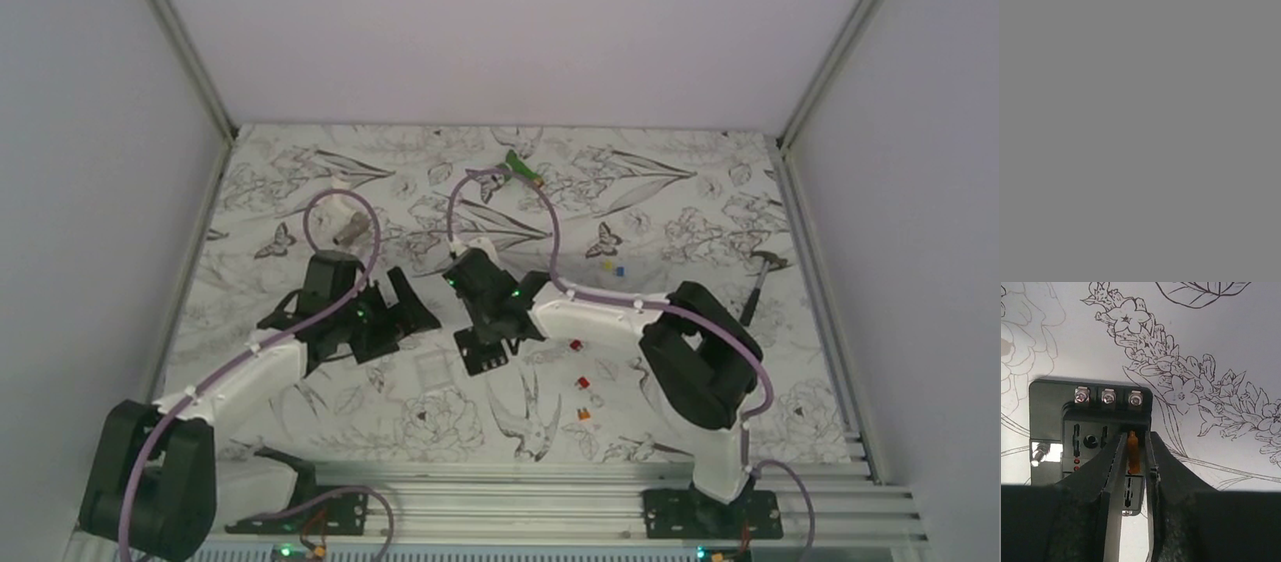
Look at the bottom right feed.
- Is the fuse box located at (1069, 435) leftwards compared to the claw?
= Yes
- What left-right shift would put the TCP in line with the small orange fuse located at (1133, 449)? [mm] Roughly is fine.
= 3 right
